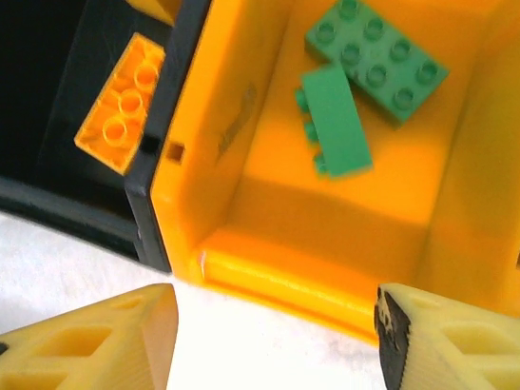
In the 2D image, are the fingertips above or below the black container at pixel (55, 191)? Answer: below
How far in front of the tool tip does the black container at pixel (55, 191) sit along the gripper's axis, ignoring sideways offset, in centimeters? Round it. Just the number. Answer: 9
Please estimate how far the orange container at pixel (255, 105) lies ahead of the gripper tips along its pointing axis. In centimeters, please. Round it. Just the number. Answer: 11
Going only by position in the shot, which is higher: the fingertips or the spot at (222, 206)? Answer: the spot at (222, 206)
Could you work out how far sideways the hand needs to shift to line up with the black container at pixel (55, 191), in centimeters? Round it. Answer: left: 10
